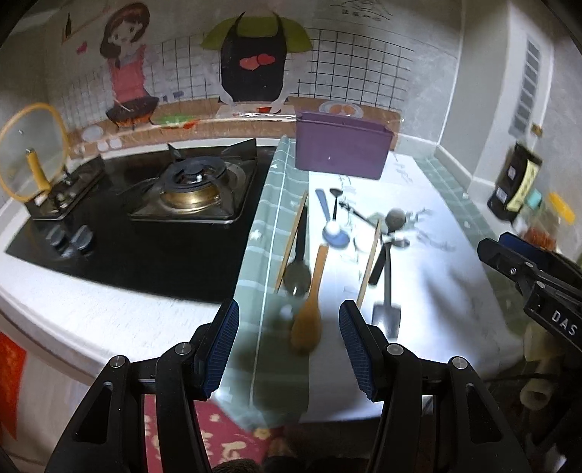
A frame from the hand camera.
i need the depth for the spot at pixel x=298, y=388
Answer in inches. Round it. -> 7 in
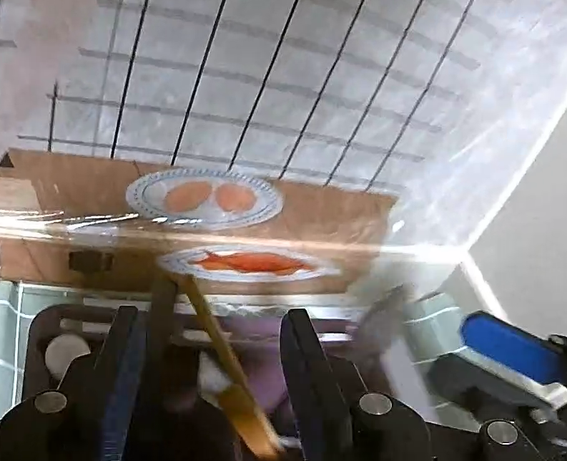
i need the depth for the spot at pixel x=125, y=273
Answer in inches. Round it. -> 13 in
